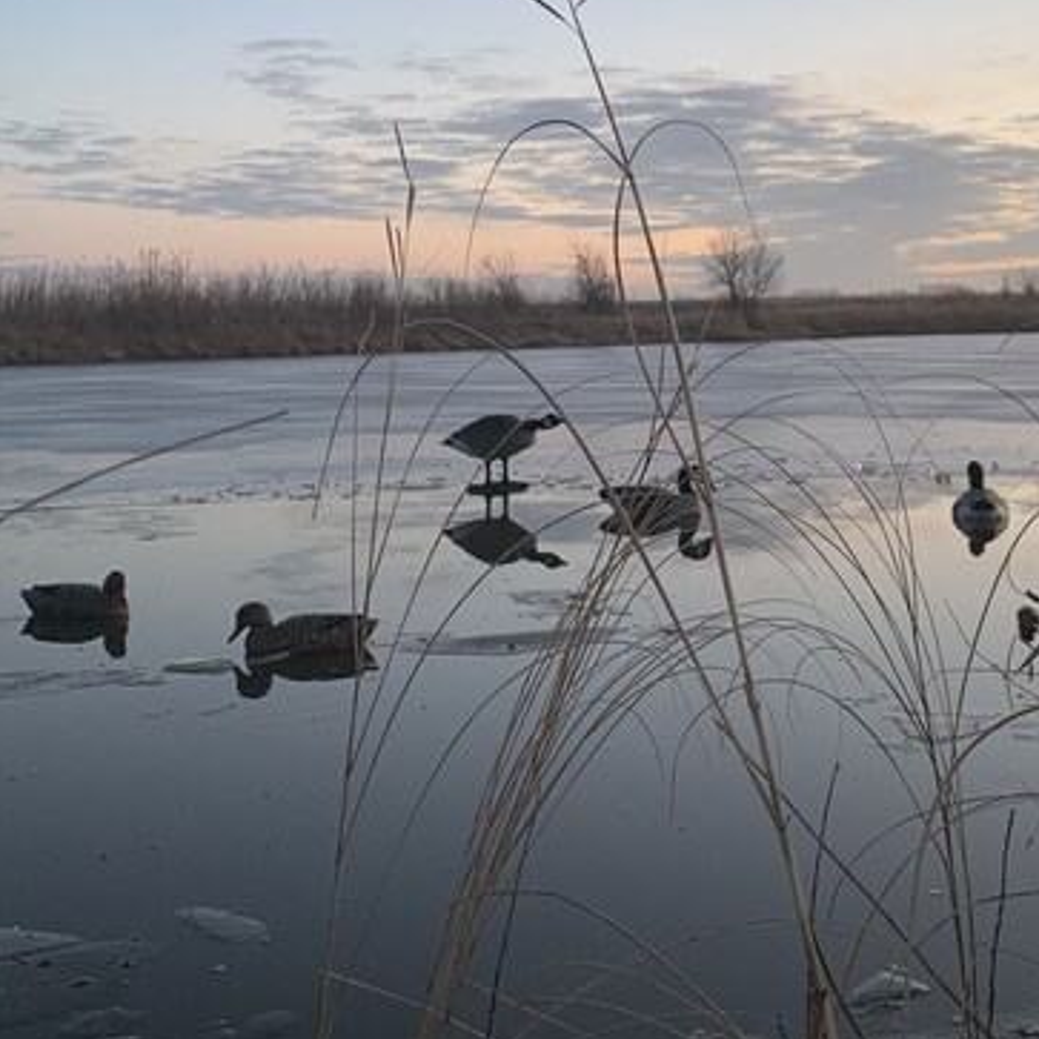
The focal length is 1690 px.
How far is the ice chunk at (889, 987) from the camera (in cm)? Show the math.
Edge pixels: (850, 996), (928, 992)
Actual size ≈ 15.2 cm
Size in pixels = sqrt((928 - 850)^2 + (996 - 992)^2) = 78 px
Depth = focal length * actual size / size in pixels = 1690 * 15.2 / 78 = 329.3 cm
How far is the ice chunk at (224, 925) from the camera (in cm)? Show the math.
Edge pixels: (178, 915), (271, 935)
Actual size ≈ 20.5 cm
Size in pixels = sqrt((271 - 178)^2 + (935 - 915)^2) = 95 px
Depth = focal length * actual size / size in pixels = 1690 * 20.5 / 95 = 364.7 cm
